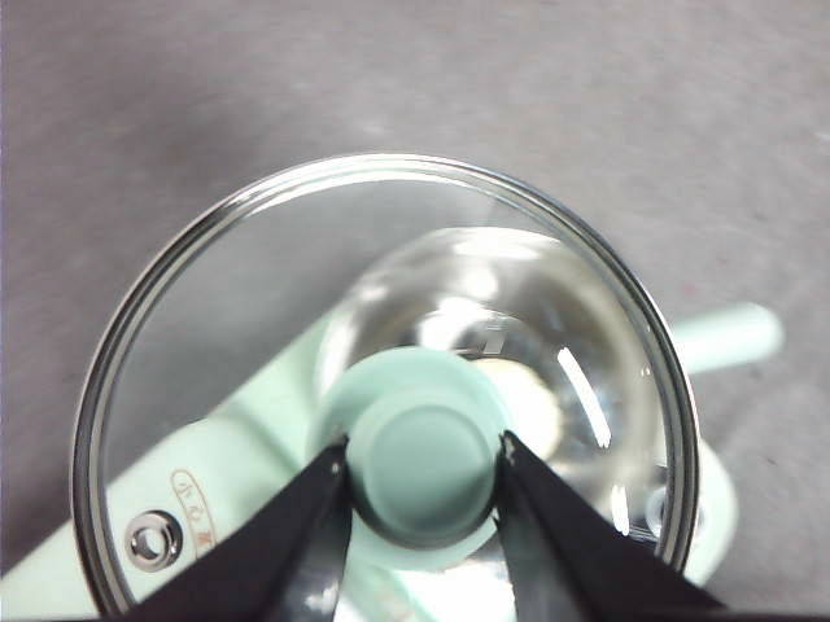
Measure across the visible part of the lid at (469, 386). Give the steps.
True size ≈ 15.2 cm
Edge pixels: (86, 386), (686, 386)
Size in pixels = 686 - 86 = 600 px
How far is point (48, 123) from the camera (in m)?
0.404
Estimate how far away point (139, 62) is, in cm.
42.4
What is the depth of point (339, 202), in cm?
41.1
